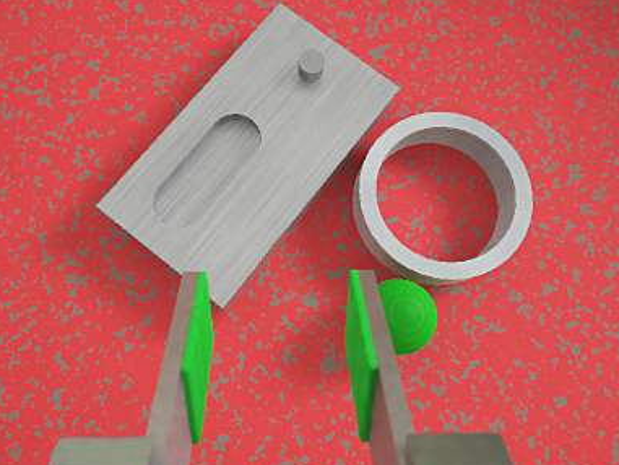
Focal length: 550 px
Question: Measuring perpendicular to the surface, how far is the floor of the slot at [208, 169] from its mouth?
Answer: 0.8 centimetres.

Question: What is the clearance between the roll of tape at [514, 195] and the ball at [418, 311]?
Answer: 0.5 centimetres.

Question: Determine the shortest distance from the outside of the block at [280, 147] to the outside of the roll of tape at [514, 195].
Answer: 0.8 centimetres.

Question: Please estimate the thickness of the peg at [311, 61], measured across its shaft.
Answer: 1.4 centimetres.

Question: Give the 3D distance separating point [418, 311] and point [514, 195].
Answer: 8.9 centimetres.

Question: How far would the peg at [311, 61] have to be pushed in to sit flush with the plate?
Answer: 1.0 centimetres.

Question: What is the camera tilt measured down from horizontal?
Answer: 77°.

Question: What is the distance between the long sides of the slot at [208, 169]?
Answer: 2.8 centimetres.

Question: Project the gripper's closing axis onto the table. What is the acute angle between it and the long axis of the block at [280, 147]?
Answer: 51°.

